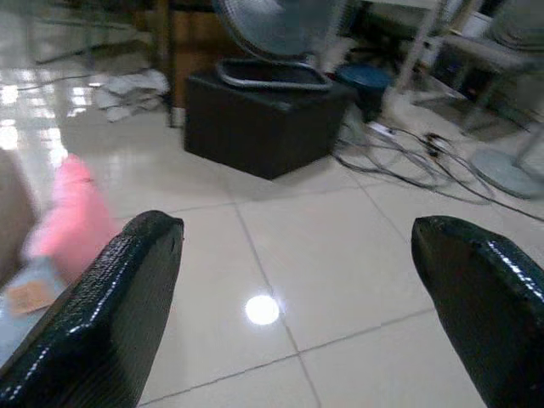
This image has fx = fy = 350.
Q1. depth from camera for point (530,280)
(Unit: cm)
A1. Around 6.4 centimetres.

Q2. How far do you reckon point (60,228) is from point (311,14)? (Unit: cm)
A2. Around 91.3 centimetres.

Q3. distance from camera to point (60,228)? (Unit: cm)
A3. Around 55.8 centimetres.

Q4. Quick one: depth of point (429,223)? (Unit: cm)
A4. Around 9.3 centimetres.

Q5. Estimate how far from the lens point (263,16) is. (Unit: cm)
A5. Around 103.5 centimetres.

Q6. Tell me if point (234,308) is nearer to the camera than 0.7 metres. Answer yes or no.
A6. No.

